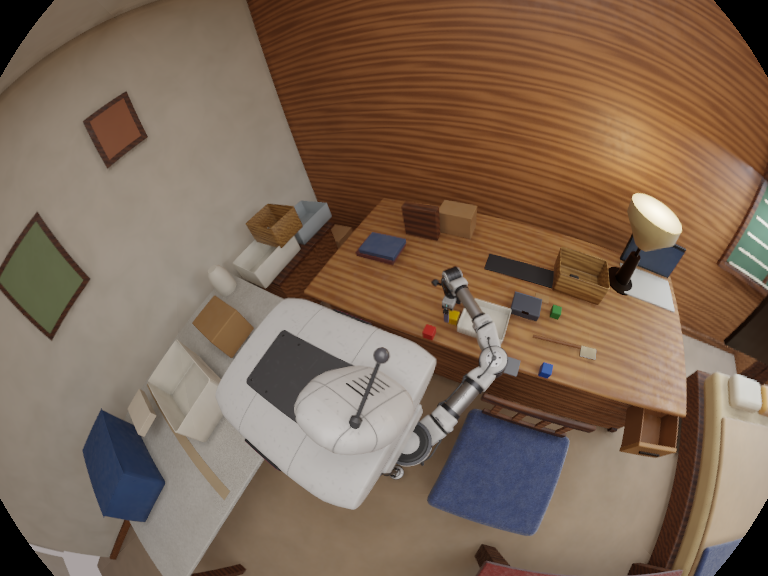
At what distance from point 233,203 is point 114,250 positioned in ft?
3.510

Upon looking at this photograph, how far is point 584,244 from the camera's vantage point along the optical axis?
4.461 feet

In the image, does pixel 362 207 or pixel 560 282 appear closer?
pixel 560 282

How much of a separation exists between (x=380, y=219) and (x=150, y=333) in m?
2.011

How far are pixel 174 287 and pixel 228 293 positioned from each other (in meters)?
0.502

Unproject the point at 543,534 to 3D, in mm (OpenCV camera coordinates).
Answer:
(995, 1537, 903)

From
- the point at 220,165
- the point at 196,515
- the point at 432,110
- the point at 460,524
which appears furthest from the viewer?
the point at 220,165

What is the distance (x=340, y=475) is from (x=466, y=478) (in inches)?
31.10

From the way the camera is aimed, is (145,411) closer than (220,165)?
Yes

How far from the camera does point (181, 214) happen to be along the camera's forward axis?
150.7cm

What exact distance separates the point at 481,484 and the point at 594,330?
35.70 inches

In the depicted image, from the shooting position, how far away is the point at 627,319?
984mm

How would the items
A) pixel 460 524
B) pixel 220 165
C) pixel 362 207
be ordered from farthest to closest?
pixel 362 207 > pixel 220 165 > pixel 460 524

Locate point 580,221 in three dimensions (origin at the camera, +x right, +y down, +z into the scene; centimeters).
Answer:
(140.0, -47.4, 147.6)

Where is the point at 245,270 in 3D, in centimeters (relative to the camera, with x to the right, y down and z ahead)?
(-103.2, -13.0, 178.0)

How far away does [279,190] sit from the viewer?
2.282 m

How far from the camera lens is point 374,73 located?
1.393 meters

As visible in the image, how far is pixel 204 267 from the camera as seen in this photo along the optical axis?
1815mm

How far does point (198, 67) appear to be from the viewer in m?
1.105

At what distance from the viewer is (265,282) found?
1.827 meters

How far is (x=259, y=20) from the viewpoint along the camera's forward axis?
1.197m

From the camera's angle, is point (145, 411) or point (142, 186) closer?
point (145, 411)

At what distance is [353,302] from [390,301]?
202 millimetres
